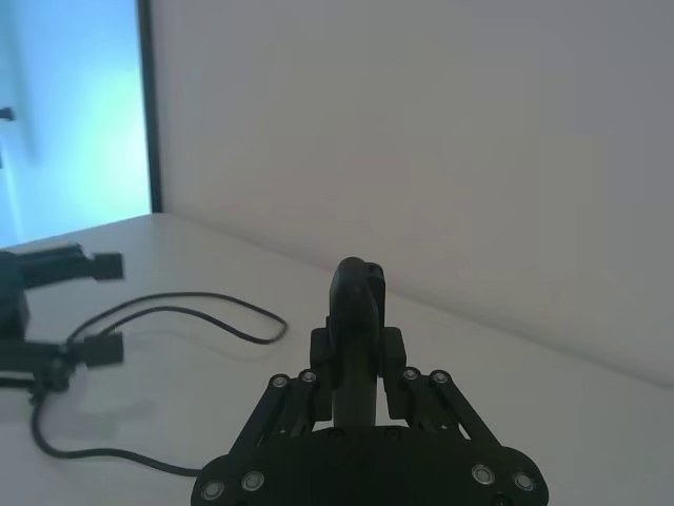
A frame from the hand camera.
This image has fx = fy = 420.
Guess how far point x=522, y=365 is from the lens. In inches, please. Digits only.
17.0
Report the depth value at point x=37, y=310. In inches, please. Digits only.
18.4
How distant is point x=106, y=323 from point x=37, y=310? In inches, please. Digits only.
3.4
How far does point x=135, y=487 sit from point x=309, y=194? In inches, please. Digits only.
17.3
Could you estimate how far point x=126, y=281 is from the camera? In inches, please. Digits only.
21.1
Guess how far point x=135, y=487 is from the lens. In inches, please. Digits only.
11.6
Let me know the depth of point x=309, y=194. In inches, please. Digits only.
25.0
